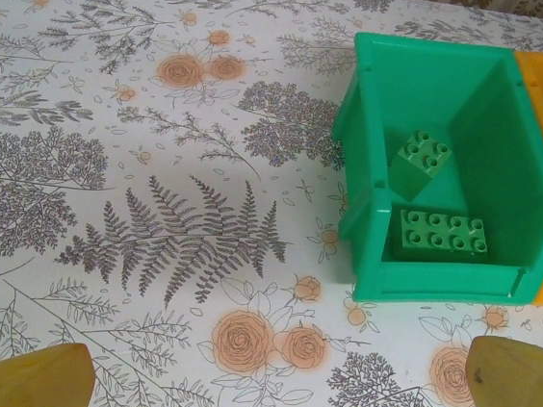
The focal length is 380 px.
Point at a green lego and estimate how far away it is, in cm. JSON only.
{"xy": [419, 161], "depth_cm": 27.0}
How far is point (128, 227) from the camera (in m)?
0.27
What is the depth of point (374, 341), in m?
0.26
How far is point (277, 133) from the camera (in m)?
0.32
